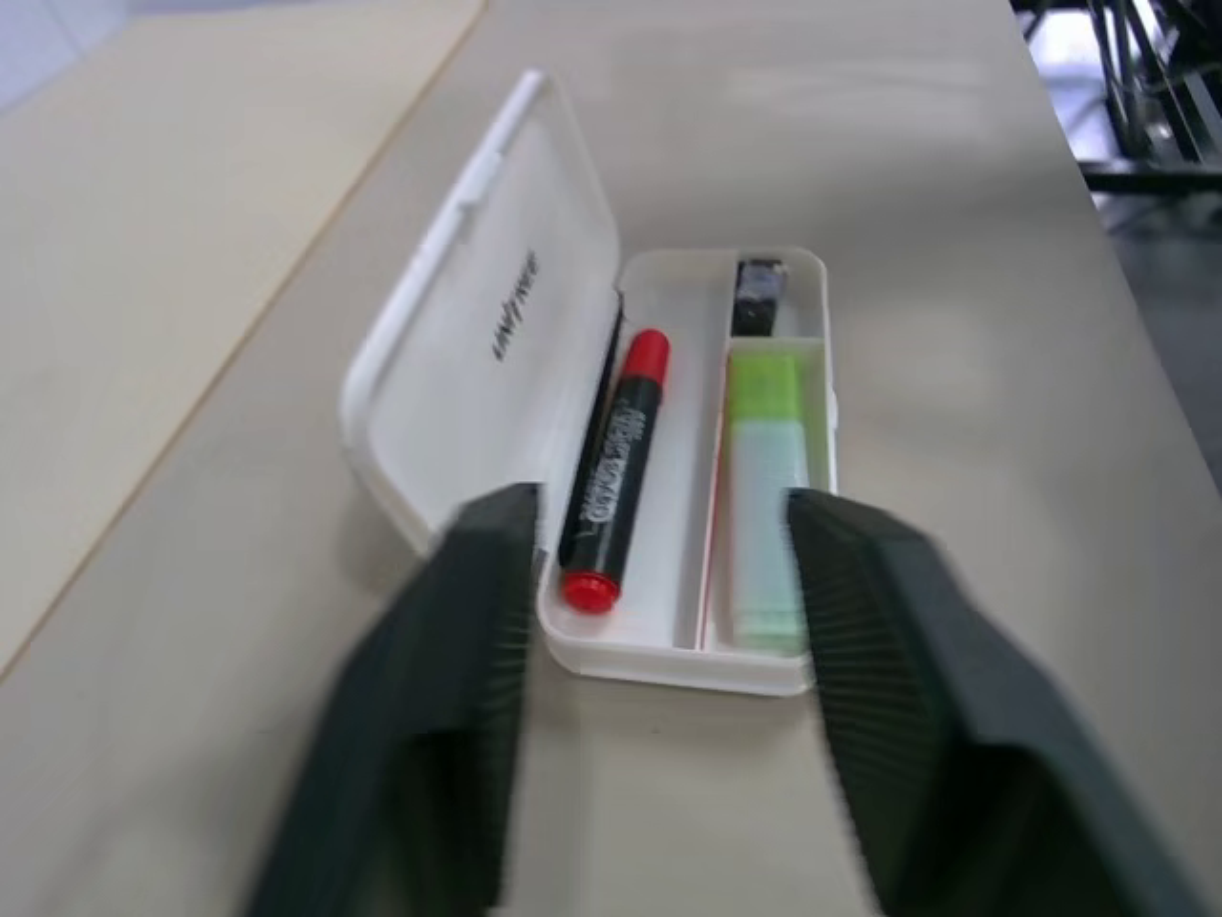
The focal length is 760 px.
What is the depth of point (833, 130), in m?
0.389
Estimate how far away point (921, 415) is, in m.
0.262
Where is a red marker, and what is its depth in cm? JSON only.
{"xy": [613, 491], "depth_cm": 23.2}
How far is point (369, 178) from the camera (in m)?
0.420
